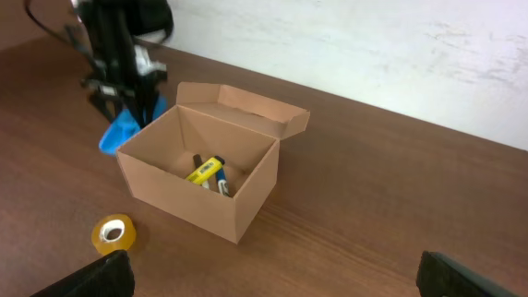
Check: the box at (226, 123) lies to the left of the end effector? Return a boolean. true
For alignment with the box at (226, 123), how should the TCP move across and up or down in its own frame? left by 84 millimetres and down by 80 millimetres
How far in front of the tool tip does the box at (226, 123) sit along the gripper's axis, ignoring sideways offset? 383 millimetres
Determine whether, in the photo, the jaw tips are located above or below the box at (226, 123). below
